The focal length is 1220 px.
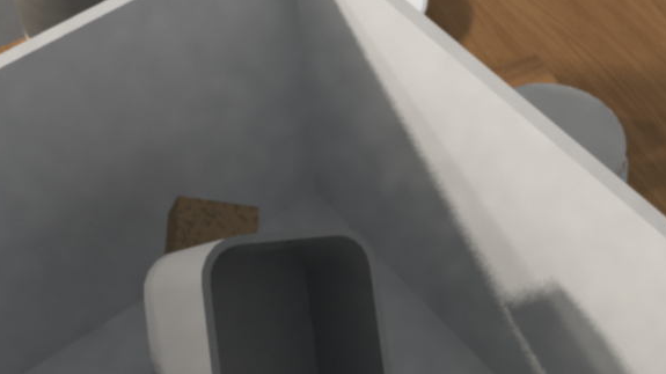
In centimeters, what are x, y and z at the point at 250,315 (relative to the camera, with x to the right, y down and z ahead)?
(-3.7, 5.9, 56.1)

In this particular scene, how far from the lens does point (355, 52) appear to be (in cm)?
61.3

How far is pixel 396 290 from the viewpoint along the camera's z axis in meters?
0.718

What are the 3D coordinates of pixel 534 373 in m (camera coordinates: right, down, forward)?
(0.105, 0.097, 0.635)

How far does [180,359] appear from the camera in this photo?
0.511 m

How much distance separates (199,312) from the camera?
49.2cm

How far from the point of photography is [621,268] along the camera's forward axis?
0.508 meters

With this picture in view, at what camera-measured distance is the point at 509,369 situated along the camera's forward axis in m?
0.660

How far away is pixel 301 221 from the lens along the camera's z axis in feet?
2.467

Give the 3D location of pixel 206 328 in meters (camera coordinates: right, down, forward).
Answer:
(-0.050, 0.056, 0.488)

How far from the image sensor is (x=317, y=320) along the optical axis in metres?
0.572

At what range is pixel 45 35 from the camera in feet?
1.813
